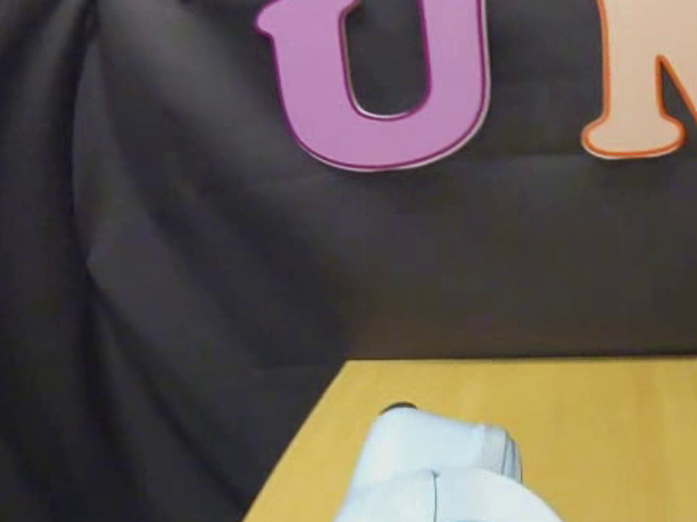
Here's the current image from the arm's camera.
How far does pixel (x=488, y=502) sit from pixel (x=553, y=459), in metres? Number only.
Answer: 0.427
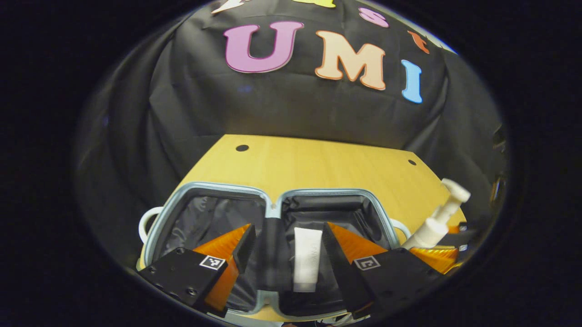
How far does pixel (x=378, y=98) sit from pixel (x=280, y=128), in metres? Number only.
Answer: 0.487
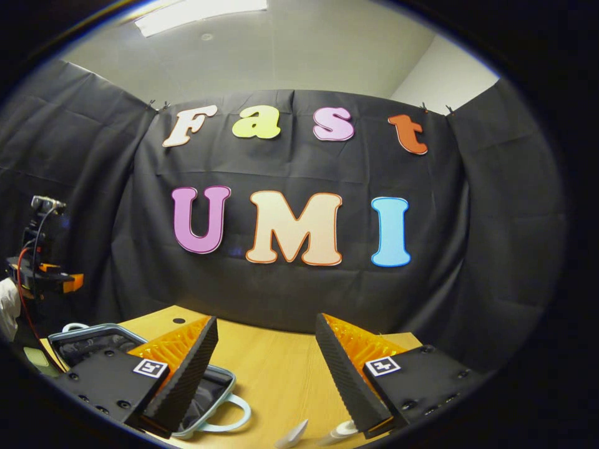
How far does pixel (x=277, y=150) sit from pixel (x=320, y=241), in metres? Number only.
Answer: 0.488
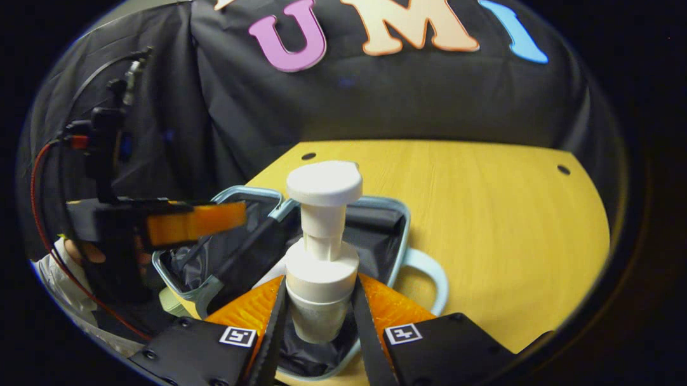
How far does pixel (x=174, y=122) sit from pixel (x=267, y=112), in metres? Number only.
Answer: 0.436
